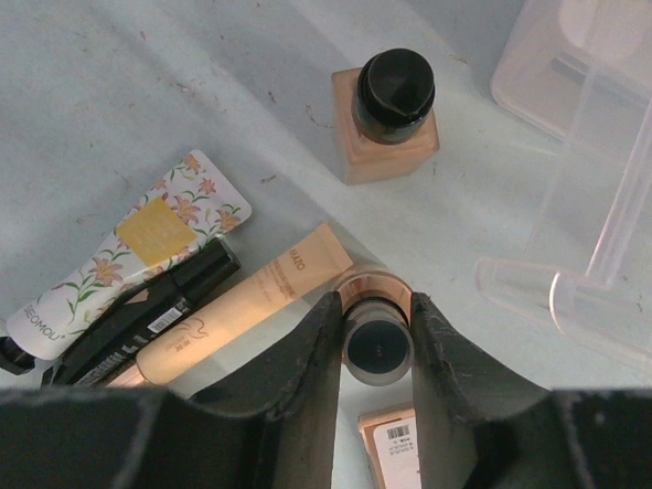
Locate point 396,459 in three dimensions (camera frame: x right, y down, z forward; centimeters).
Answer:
(3.2, 9.7, 21.0)

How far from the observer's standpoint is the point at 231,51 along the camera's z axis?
220 millimetres

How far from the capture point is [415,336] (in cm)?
11.8

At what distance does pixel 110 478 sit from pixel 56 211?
0.218 m

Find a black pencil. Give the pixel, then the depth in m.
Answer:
(137, 314), 0.205 m

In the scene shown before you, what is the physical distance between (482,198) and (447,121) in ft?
0.130

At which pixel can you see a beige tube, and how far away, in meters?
[242,310], 0.205 meters

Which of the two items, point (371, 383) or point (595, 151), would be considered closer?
point (371, 383)

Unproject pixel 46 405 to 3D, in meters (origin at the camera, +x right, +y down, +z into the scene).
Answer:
(-0.020, 0.012, 0.037)

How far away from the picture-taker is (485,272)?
21.8 cm

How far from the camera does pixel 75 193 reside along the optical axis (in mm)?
222

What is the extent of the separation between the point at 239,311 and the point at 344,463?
8.7 cm

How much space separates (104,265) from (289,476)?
164 millimetres

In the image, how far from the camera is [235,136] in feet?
0.724

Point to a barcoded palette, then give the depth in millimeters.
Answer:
(393, 465), 210 millimeters

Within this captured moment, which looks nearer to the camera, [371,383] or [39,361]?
[371,383]

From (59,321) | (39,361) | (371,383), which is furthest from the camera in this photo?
(39,361)

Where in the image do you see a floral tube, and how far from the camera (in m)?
(131, 247), 0.204 m

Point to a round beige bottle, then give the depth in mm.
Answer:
[375,344], 127 mm

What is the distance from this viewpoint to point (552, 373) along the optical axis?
218 mm

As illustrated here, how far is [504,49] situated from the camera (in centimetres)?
21.6

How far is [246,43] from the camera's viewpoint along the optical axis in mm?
220
